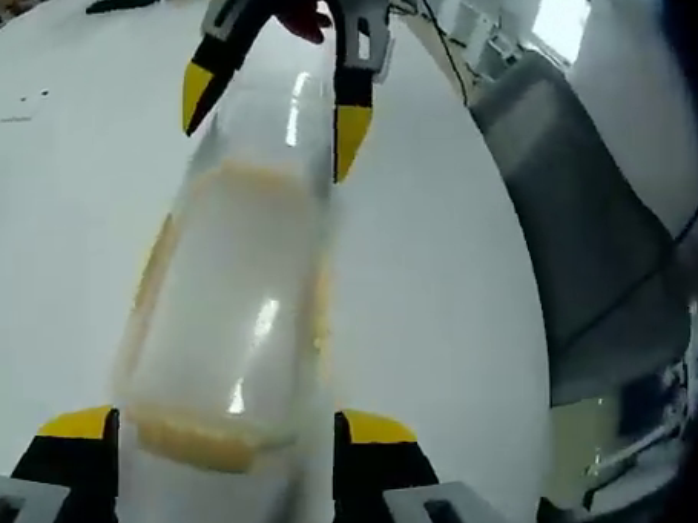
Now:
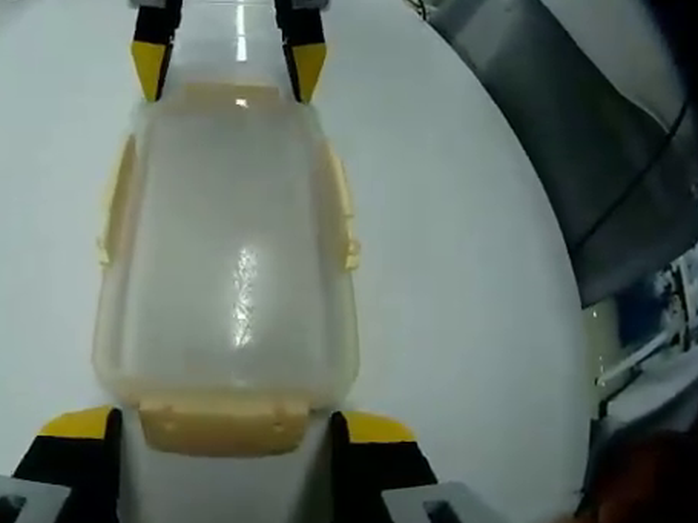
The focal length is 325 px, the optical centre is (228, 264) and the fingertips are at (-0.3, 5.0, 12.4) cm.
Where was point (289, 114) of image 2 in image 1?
[321, 188]
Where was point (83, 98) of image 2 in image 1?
[140, 148]
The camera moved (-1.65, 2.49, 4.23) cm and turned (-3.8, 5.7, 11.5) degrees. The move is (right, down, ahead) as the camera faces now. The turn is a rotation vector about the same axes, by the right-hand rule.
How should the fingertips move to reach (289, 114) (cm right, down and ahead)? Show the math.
In image 1: (321, 188)
Lens distortion: too large to triangulate
Depth by eye ≈ 18.9 cm
Right of the camera ≈ 3.9 cm
Down from the camera ≈ -9.6 cm
Offset = (right, down, depth) - fingertips = (3.9, -9.6, 18.9) - (-0.3, 5.0, 12.4) = (4.2, -14.6, 6.5) cm
Would the fingertips close on that exact spot? no
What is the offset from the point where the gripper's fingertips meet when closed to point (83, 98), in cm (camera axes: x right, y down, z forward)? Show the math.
In image 1: (140, 148)
Lens distortion: too large to triangulate
Depth by eye ≈ 20.3 cm
Right of the camera ≈ -10.8 cm
Down from the camera ≈ -12.4 cm
Offset = (right, down, depth) - fingertips = (-10.8, -12.4, 20.3) - (-0.3, 5.0, 12.4) = (-10.5, -17.4, 7.9) cm
Would the fingertips close on that exact spot? no
